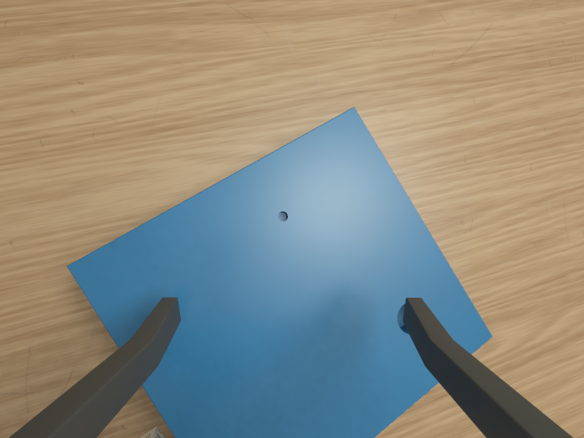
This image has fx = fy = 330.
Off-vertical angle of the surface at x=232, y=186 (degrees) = 90 deg
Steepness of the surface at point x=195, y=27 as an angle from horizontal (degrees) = 0 deg
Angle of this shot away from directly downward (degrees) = 13 deg
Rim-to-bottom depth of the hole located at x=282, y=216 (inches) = 0.2 inches
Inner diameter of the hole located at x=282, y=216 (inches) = 0.2 inches
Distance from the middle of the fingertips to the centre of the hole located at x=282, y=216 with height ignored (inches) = 1.9 inches
